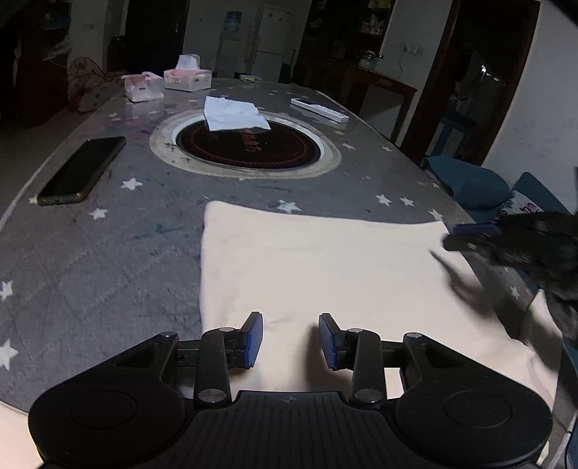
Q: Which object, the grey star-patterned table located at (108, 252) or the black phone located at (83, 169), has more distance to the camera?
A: The black phone.
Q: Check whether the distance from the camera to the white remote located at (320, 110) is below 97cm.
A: Yes.
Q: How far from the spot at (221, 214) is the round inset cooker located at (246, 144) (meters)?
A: 0.217m.
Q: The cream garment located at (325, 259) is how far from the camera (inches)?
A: 9.0in.
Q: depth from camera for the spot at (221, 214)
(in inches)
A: 8.9in.
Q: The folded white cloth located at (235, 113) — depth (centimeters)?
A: 47.5cm.
